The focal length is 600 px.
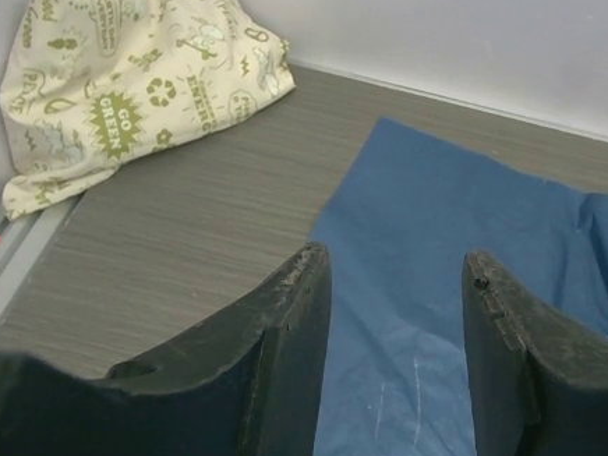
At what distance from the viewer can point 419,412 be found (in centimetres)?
52.7

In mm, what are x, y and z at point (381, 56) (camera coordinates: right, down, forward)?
(101, -223, 768)

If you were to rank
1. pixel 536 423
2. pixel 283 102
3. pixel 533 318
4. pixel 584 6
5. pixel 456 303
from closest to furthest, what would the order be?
1. pixel 536 423
2. pixel 533 318
3. pixel 456 303
4. pixel 584 6
5. pixel 283 102

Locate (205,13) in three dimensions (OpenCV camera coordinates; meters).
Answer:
(-0.110, -0.245, 0.698)

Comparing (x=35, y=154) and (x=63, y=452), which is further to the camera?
(x=35, y=154)

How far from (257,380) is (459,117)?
726mm

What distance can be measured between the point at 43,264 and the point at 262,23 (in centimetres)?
39.0

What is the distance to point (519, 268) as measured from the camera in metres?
0.624

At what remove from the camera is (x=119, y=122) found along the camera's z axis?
0.630m

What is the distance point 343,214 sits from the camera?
25.48 inches

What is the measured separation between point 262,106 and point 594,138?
43.7cm

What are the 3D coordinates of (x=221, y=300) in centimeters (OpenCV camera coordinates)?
(-7.4, 6.6, 58.5)

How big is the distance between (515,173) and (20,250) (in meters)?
0.534

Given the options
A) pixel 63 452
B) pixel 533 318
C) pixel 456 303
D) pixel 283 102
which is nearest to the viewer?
pixel 63 452

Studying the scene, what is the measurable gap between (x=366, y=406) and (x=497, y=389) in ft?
1.512

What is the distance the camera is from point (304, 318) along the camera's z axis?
0.111 meters

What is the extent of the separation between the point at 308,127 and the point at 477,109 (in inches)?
9.05

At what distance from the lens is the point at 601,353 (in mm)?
76

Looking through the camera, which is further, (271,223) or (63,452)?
(271,223)

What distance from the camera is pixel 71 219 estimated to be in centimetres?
62.9

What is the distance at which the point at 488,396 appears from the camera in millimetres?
98

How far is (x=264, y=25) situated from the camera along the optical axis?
30.75 inches

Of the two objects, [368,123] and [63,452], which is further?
[368,123]
